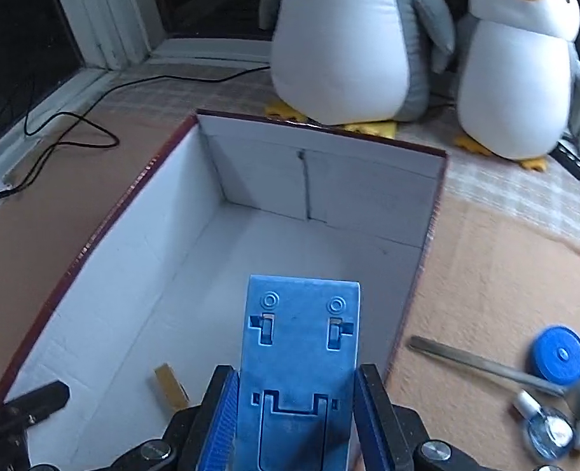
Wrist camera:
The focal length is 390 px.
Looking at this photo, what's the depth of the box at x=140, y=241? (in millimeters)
265
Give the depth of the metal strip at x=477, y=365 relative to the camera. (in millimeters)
241
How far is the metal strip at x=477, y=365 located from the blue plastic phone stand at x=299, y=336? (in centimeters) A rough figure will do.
19
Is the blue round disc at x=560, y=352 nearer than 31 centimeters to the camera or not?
yes
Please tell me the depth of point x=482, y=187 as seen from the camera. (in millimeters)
351
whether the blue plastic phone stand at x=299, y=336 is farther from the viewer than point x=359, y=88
no
